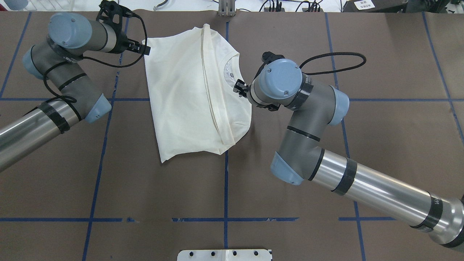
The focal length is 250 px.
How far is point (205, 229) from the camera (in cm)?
74.7
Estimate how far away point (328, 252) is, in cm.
73.0
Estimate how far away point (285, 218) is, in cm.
76.0
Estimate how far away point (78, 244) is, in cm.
73.2
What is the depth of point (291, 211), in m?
0.767
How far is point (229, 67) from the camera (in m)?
0.939
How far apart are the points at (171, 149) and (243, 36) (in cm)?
53.0
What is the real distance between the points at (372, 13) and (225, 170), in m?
0.884
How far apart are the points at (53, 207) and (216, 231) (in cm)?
49.7
